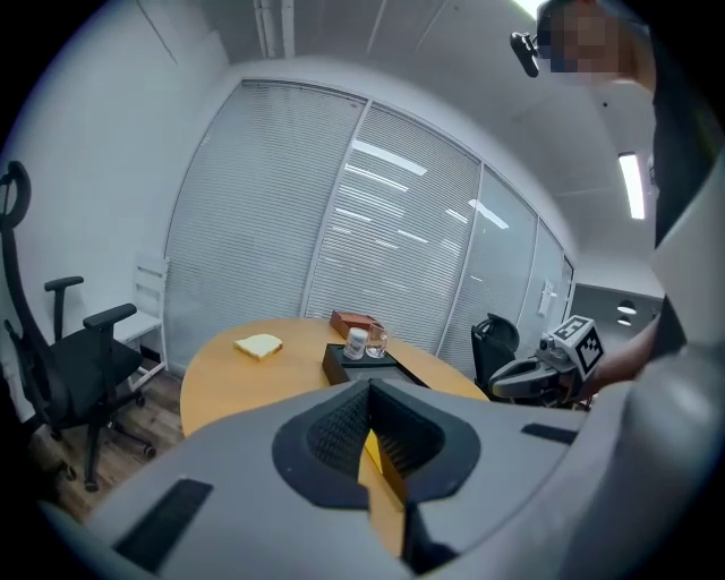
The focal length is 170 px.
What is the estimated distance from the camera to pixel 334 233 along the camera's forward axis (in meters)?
1.032

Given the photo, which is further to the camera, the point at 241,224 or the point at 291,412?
the point at 241,224

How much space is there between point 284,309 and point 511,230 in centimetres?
213.9

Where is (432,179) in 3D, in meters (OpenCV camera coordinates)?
(0.502, -0.857, 1.106)

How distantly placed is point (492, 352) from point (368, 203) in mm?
1149

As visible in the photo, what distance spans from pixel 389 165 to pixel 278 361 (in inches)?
51.42

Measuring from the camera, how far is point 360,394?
0.315 ft

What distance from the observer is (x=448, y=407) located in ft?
0.219

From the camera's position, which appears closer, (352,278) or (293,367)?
(293,367)

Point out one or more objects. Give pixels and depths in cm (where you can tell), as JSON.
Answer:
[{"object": "glass", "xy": [376, 338]}, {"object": "wooden box", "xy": [352, 322], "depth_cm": 88.4}]

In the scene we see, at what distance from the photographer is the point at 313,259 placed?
1020mm

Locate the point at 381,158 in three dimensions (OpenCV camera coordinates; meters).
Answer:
(0.108, -0.940, 1.006)

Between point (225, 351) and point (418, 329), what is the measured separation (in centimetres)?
118.9

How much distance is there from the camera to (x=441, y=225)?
46.33 inches

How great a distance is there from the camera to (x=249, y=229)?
90.7 cm

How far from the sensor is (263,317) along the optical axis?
3.297 feet

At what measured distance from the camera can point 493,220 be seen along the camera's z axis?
1283 mm

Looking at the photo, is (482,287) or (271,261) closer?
(271,261)
